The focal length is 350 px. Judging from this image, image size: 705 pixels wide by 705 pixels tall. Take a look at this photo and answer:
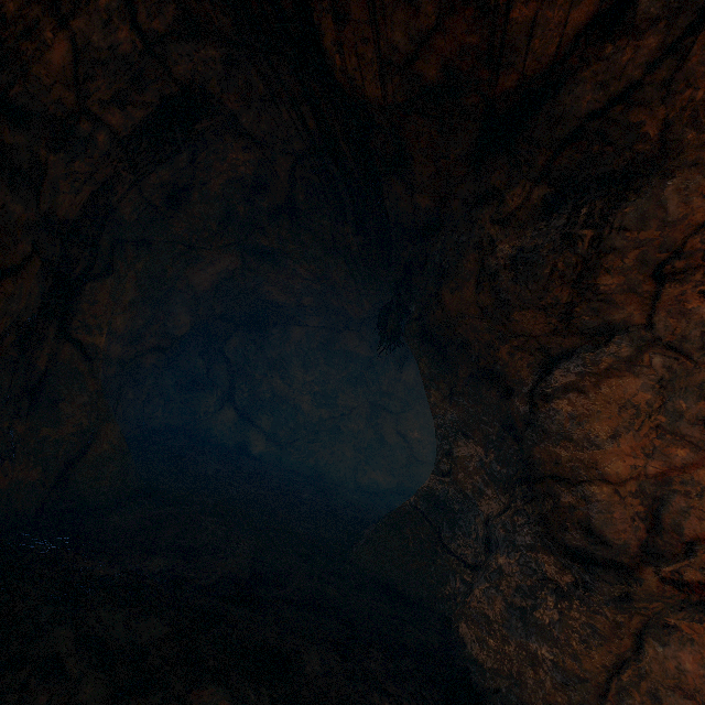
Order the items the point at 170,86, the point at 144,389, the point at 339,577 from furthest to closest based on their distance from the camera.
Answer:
1. the point at 144,389
2. the point at 339,577
3. the point at 170,86

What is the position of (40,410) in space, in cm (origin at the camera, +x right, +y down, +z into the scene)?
(-346, 64, 391)

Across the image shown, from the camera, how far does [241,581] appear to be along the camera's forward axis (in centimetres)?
351

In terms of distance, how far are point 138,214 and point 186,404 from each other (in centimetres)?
635

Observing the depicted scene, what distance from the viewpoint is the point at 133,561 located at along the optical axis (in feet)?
11.1

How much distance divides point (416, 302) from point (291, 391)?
232 inches

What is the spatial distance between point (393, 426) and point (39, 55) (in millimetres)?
10245

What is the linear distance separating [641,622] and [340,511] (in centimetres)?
529

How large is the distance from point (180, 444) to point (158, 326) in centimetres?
283

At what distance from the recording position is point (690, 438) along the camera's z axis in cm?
272

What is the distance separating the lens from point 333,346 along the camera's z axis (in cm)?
1045

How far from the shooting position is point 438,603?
3922 mm

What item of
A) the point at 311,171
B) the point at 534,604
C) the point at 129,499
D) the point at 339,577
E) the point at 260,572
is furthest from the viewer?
the point at 311,171

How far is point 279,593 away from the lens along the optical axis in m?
3.44

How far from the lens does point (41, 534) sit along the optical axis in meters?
3.38

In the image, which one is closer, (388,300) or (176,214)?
(176,214)

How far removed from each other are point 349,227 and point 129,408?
5.98 m

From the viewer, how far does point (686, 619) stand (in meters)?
2.45

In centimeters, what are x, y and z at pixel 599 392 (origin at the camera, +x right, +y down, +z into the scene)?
(203, 33, 289)

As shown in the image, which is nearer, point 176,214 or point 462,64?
point 462,64

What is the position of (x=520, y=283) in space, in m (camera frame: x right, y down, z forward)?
(1.60, -0.66, 3.37)

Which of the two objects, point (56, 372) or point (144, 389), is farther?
point (144, 389)

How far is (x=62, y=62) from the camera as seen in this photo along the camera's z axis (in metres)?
2.53
